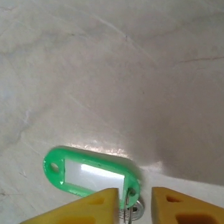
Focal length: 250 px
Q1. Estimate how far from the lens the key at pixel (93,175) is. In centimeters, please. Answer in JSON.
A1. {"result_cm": 11.5}

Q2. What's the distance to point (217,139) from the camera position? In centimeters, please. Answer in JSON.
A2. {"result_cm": 8.9}

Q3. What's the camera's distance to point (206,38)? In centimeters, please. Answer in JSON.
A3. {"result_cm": 7.8}

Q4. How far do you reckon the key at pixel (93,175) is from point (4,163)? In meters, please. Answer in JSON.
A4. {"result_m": 0.053}

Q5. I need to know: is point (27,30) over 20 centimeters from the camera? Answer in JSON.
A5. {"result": false}

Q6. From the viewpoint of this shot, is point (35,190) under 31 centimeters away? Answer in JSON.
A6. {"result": true}

